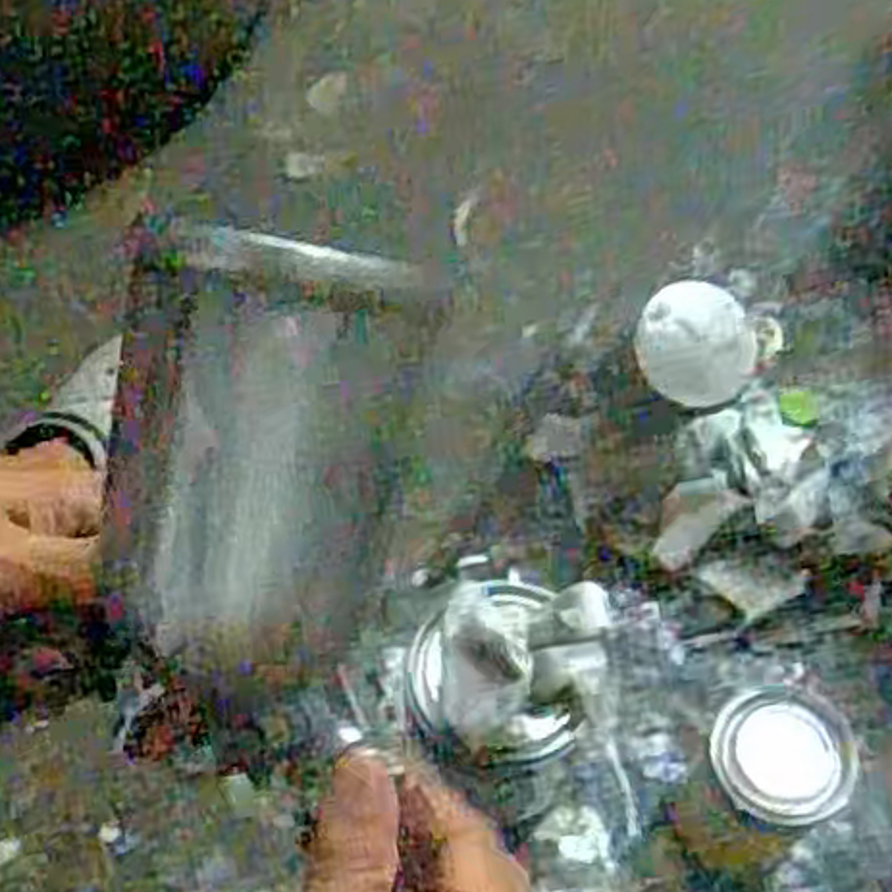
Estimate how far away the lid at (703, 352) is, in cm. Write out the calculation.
Edge pixels: (695, 280), (695, 409)
Actual size: about 7.8 cm
Size in pixels = 409 - 280 = 129 px
Focal length: about 1290 px
Depth = focal length * actual size / size in pixels = 1290 * 7.8 / 129 = 78.0 cm
